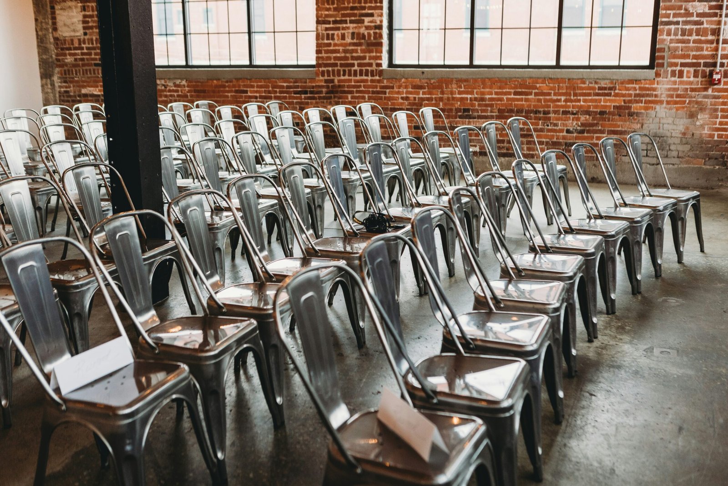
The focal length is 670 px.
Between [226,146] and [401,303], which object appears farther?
[226,146]

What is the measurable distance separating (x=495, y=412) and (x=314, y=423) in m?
0.99

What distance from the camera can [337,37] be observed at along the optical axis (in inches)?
348

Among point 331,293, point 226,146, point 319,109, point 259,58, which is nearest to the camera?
point 331,293

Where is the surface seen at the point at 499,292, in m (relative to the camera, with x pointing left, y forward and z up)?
(-0.59, 2.90, -0.22)

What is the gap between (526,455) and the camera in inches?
97.2

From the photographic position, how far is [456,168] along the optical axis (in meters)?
7.05

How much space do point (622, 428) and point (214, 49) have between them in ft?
28.3

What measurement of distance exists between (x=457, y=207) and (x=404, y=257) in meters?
1.41

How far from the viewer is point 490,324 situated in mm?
2537

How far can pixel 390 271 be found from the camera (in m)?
2.37

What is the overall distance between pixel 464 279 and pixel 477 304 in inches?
68.8

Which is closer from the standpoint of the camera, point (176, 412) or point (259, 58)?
point (176, 412)

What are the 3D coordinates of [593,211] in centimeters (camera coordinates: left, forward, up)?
(-178, 519, 24)

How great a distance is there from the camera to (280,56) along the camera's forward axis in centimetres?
943

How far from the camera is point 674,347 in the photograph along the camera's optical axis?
3438 millimetres

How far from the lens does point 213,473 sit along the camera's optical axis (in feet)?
7.48

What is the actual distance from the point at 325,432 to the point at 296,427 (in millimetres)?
126

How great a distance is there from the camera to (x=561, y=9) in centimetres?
799

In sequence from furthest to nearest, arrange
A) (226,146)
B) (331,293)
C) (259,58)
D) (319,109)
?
(259,58) → (319,109) → (226,146) → (331,293)

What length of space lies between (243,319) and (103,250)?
4.51 ft

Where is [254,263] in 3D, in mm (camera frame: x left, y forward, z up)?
(504, 3068, -94)

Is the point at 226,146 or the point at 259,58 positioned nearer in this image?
the point at 226,146
